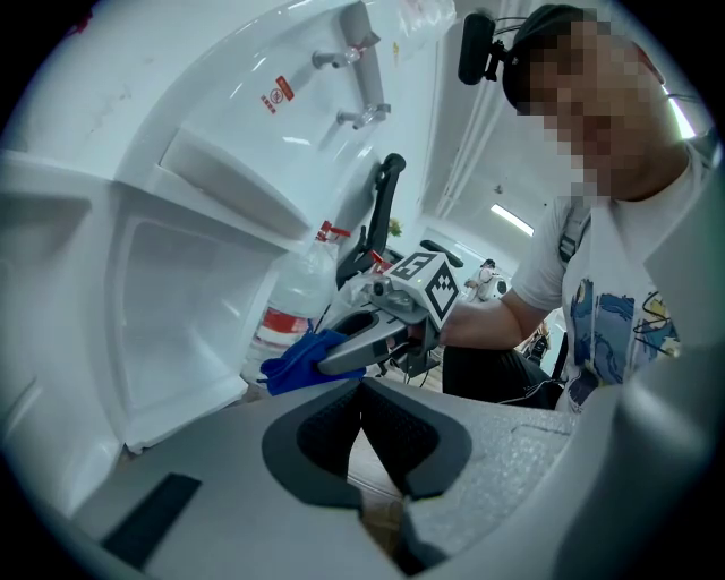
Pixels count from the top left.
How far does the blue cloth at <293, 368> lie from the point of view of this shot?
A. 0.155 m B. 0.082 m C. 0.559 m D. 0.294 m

A.

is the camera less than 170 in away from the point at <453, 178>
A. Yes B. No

A.

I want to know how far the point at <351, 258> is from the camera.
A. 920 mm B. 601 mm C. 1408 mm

A.

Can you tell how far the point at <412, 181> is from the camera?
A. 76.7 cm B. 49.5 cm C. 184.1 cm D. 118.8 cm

C.

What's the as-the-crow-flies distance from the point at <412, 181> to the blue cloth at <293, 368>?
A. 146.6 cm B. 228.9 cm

B.

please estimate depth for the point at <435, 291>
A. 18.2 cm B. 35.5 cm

A.

